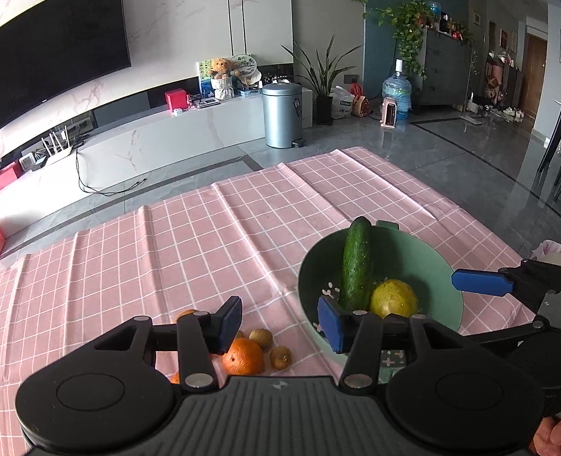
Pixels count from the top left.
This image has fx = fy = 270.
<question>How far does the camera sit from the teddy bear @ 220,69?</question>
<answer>1.56 m</answer>
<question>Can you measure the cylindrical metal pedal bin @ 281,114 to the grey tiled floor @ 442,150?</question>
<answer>1.22 m</answer>
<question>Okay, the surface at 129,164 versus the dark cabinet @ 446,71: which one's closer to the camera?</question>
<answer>the surface at 129,164</answer>
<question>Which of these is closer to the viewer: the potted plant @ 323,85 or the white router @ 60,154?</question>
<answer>the white router</answer>
